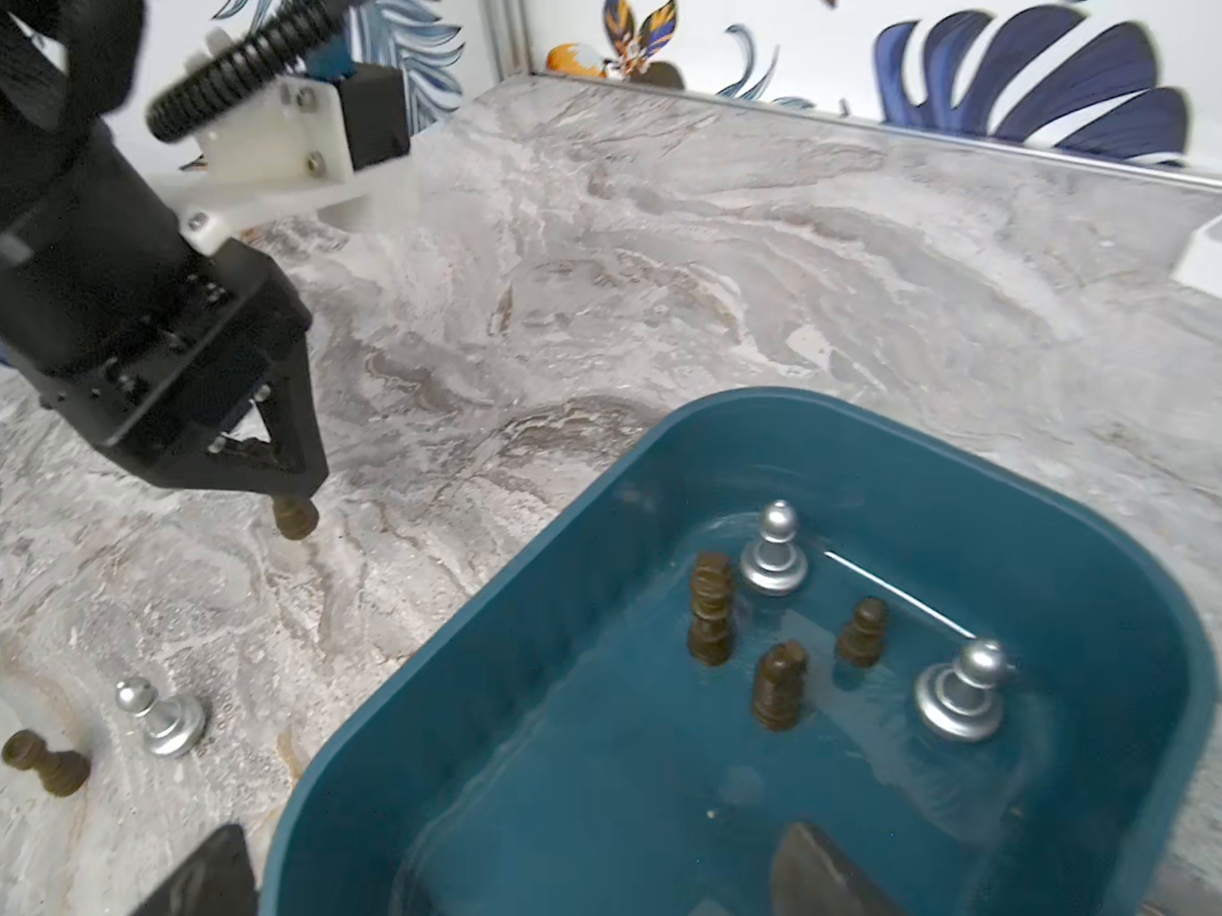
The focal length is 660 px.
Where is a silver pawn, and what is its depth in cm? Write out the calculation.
Pixel: (168, 716)
Edge pixels: (116, 704), (199, 736)
Size in pixels = √((199 − 116)² + (736 − 704)²) = 89 px
Actual size ≈ 3.6 cm
Depth = focal length × actual size / size in pixels = 660 × 3.6 / 89 = 26.7 cm
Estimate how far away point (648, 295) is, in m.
0.42
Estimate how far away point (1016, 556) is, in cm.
21.9
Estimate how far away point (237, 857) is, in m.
0.09
